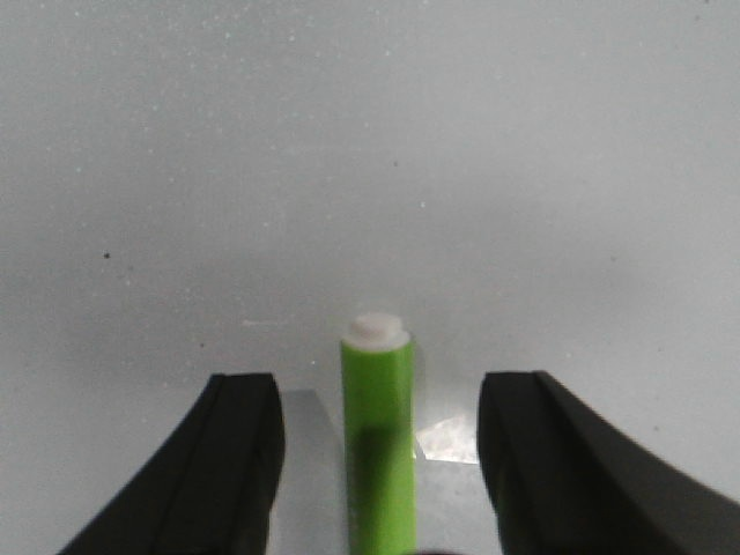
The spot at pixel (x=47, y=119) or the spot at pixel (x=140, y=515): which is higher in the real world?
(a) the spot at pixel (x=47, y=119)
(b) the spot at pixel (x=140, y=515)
b
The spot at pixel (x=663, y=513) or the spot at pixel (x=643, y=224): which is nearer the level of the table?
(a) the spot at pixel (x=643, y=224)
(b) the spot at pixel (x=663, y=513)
a
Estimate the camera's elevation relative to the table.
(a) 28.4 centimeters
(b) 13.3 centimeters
b
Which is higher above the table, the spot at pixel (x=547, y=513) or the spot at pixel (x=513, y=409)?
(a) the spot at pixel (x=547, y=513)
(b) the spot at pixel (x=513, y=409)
a
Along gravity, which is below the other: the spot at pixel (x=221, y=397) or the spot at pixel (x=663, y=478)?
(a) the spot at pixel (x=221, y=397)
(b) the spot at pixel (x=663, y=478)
a
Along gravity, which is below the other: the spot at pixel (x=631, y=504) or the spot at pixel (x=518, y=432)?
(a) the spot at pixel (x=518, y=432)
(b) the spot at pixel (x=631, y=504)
a
